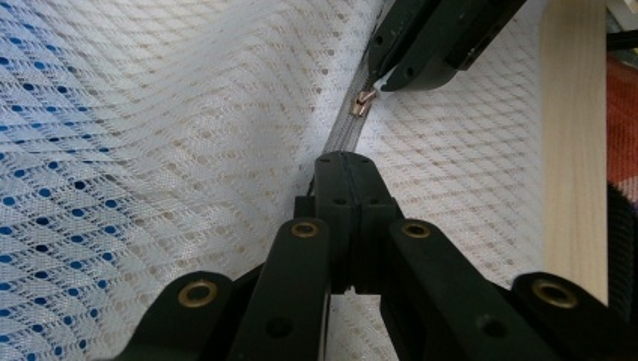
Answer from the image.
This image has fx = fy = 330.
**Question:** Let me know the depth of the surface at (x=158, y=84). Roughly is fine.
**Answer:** 11 centimeters from the camera.

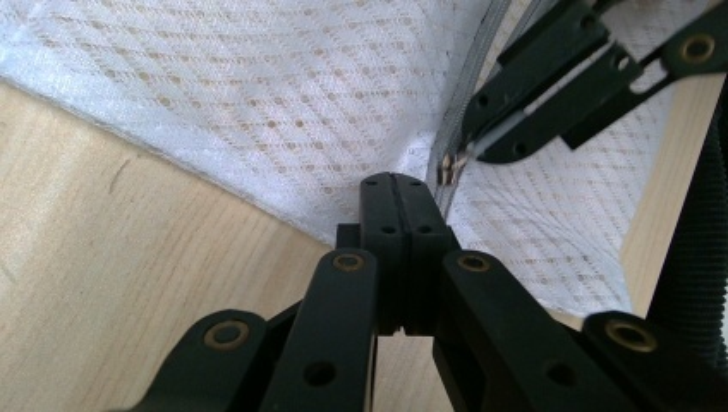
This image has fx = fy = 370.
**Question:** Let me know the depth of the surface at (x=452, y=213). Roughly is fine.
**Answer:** 11 centimeters from the camera.

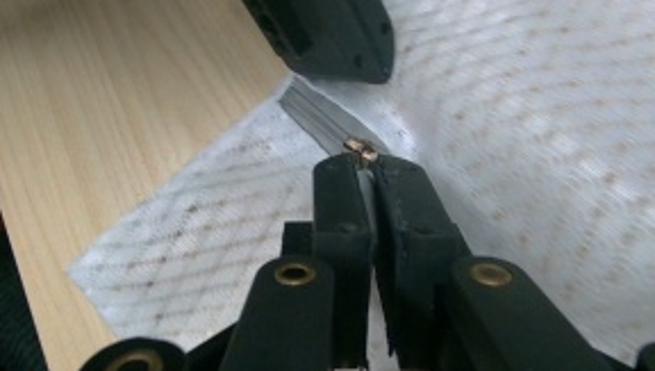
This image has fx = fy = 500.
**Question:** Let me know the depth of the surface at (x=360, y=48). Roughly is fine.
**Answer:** 11 centimeters from the camera.

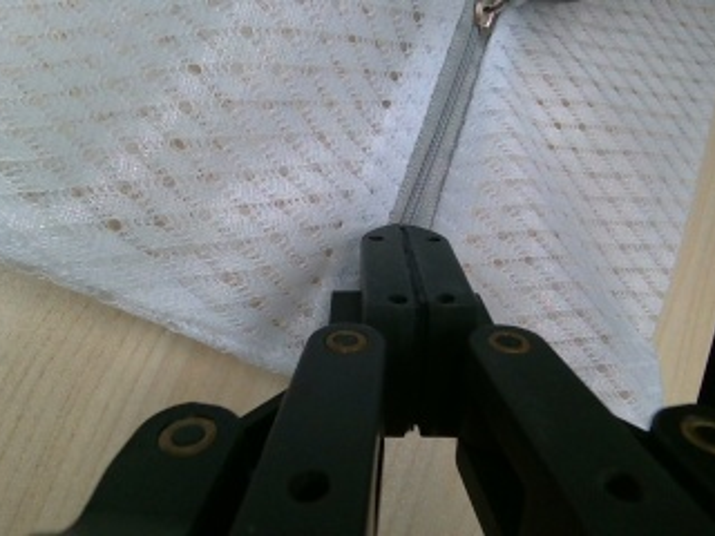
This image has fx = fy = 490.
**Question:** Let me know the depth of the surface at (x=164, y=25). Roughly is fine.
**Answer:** 10 centimeters from the camera.

